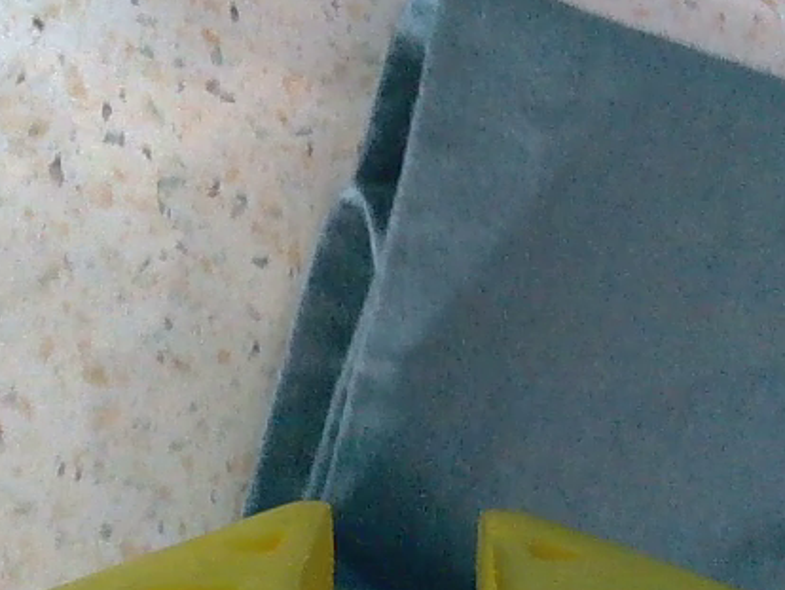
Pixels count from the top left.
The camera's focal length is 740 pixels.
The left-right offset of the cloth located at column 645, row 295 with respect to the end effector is 4 centimetres right.
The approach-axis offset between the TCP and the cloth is 5 centimetres.
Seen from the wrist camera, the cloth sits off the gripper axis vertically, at 1 centimetre up.
